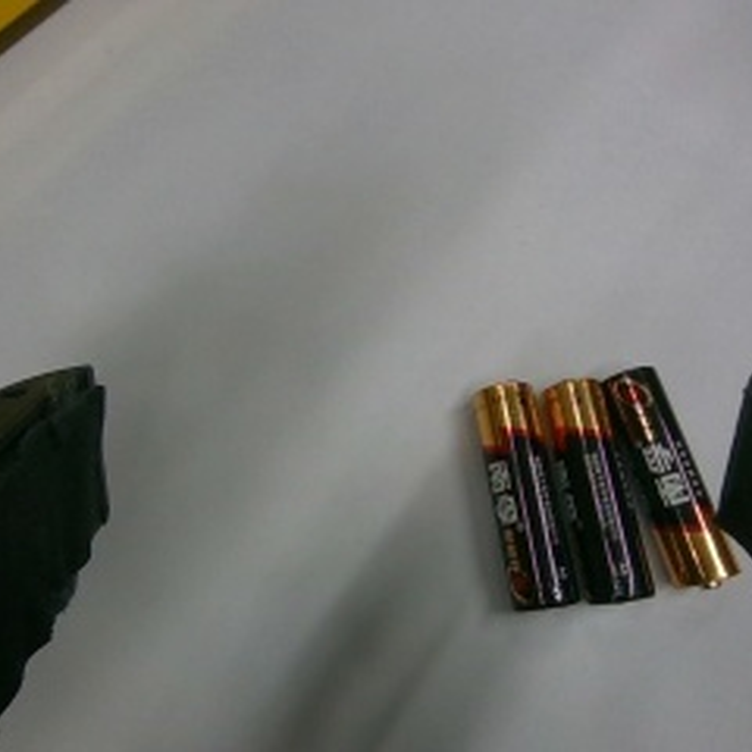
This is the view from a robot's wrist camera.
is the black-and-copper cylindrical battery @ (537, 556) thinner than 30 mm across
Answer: yes
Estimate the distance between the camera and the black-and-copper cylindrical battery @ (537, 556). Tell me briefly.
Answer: 142 mm or so.
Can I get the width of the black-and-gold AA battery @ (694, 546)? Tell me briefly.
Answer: 11 mm wide.
